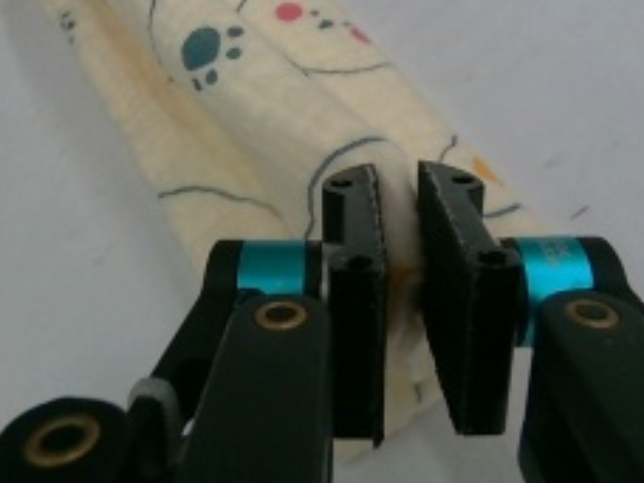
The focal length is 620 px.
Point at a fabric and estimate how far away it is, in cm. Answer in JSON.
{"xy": [255, 94], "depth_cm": 13.7}
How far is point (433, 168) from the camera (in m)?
0.105
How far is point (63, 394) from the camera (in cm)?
14.7
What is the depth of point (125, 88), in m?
0.189
